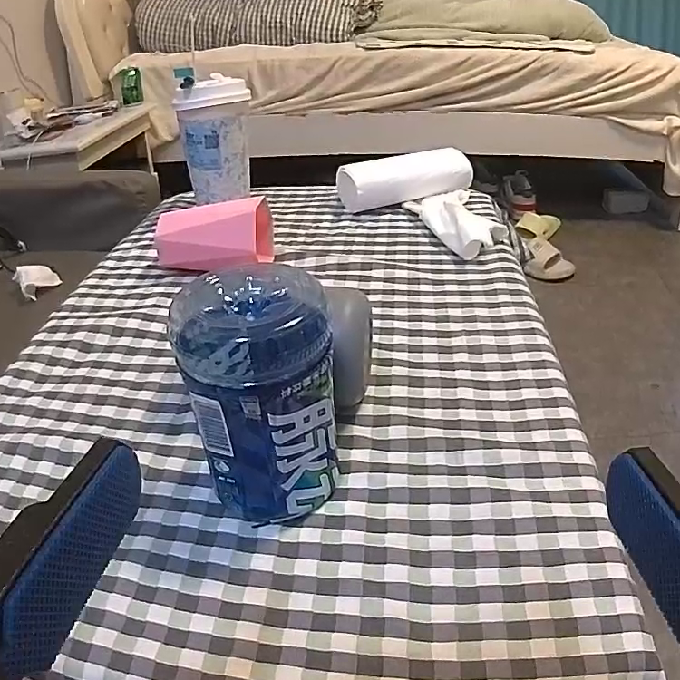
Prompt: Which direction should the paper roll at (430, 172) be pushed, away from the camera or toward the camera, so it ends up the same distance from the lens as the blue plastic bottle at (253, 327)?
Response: Toward the camera.

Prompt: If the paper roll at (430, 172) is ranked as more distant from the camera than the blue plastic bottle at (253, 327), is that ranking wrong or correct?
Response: Correct.

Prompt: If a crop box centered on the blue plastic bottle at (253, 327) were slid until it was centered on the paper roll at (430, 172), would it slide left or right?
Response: Right.

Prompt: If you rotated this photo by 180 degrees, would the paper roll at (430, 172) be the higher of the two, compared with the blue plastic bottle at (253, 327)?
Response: No.

